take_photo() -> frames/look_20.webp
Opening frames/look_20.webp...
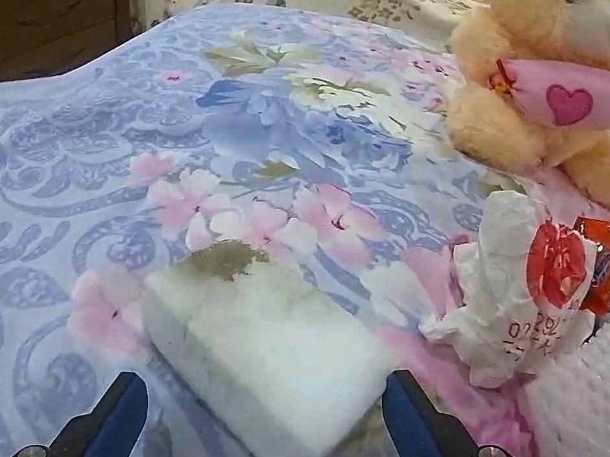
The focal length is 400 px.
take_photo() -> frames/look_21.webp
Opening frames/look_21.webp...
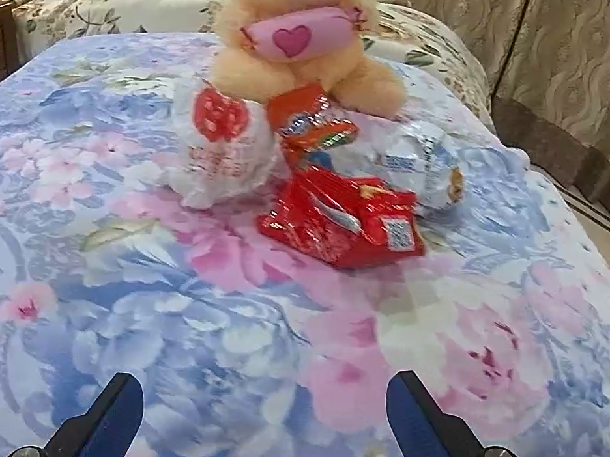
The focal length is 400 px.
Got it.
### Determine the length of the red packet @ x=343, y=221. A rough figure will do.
8 centimeters

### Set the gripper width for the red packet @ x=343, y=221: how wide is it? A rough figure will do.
5 centimeters

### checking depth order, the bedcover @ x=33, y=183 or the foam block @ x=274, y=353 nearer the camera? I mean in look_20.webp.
the foam block

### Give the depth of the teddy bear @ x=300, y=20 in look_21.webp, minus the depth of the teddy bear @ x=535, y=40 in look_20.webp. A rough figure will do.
11 centimeters

